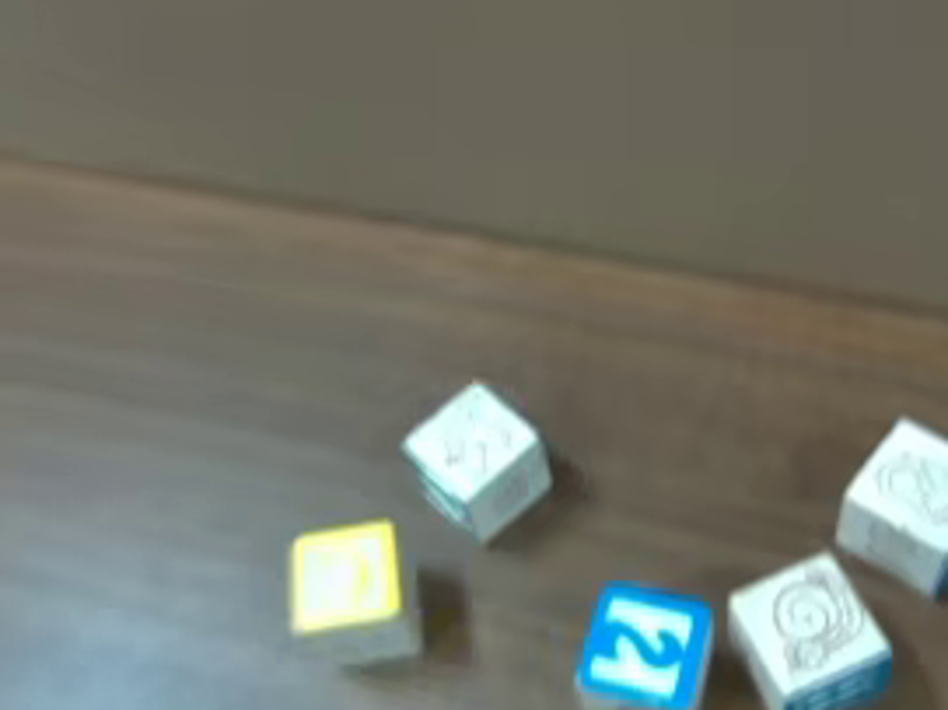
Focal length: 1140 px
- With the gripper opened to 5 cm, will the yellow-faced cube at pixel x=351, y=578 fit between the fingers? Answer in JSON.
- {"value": true}
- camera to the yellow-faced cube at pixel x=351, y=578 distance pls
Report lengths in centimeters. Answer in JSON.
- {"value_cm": 31.3}
